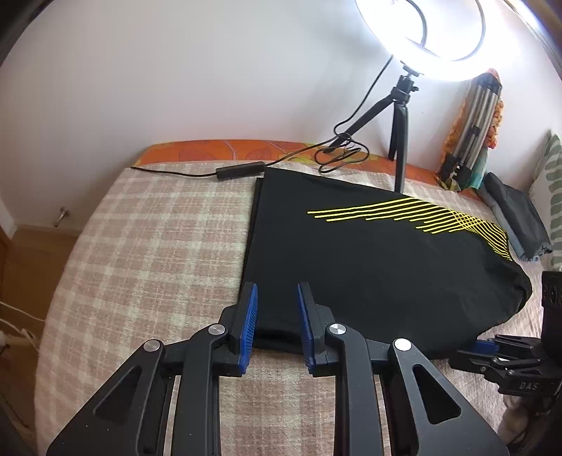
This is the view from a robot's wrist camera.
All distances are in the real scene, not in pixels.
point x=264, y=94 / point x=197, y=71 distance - 0.127 metres
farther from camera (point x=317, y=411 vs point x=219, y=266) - Point x=219, y=266
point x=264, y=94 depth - 0.318 metres
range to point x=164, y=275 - 0.187 metres
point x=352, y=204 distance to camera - 0.262 metres
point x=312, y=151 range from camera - 0.367 metres
